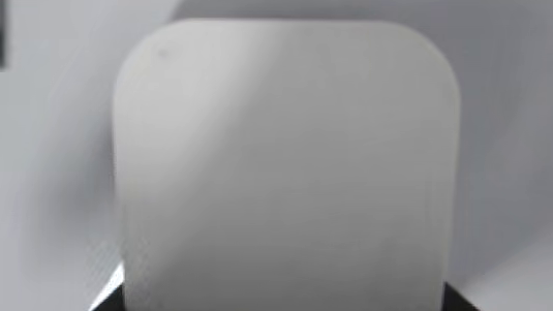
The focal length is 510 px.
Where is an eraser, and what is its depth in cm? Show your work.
Location: (282, 201)
Edges: (123, 243), (449, 243)
Apparent span = 449 − 123 = 326 px
Real span ≈ 5.9 cm
Depth = focal length × real span / apparent span = 510 × 5.9 / 326 = 9.2 cm
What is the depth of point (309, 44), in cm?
8.3
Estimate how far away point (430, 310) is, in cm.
10.0
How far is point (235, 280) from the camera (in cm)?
9.2
